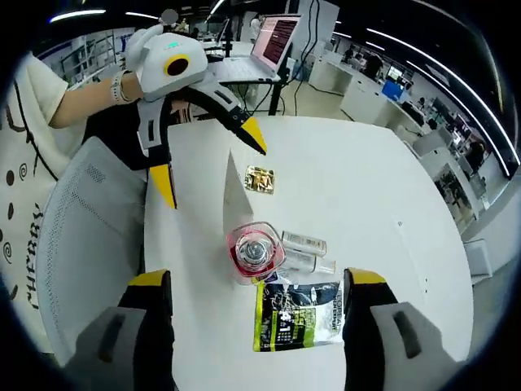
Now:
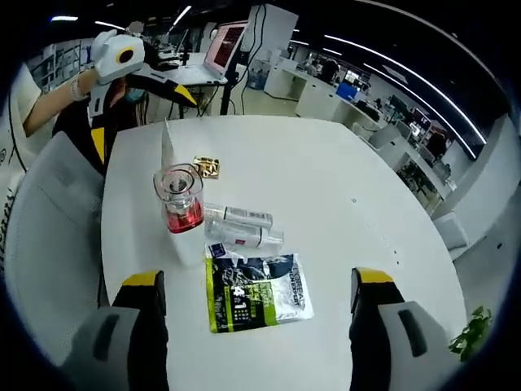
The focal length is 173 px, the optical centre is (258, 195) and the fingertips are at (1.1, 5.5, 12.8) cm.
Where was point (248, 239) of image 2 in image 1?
[302, 268]
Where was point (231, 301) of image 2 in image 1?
[277, 325]
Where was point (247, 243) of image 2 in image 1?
[300, 271]
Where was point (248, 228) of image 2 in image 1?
[304, 256]
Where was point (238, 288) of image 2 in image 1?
[285, 313]
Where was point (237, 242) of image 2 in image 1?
[291, 269]
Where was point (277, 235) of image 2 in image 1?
[329, 265]
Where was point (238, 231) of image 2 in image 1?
[294, 259]
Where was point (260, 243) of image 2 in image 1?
[312, 272]
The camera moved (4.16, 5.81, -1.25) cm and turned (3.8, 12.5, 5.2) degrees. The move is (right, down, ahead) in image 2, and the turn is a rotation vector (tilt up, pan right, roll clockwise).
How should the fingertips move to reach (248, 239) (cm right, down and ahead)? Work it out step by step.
Match in image 1: (302, 268)
Lens distortion: too large to triangulate
Depth by eye ≈ 26.2 cm
Right of the camera ≈ -1.4 cm
Down from the camera ≈ 6.9 cm
Offset = (right, down, depth) − fingertips = (-1.4, 6.9, 26.2) − (1.1, 5.5, 12.8) = (-2.5, 1.4, 13.4) cm
Is that point where the fingertips would close? no
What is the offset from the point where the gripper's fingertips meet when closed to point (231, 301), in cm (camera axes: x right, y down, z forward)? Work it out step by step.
Match in image 1: (277, 325)
Lens distortion: too large to triangulate
Depth by eye ≈ 20.9 cm
Right of the camera ≈ -3.8 cm
Down from the camera ≈ 15.0 cm
Offset = (right, down, depth) − fingertips = (-3.8, 15.0, 20.9) − (1.1, 5.5, 12.8) = (-4.9, 9.5, 8.1) cm
Is that point where the fingertips would close? no
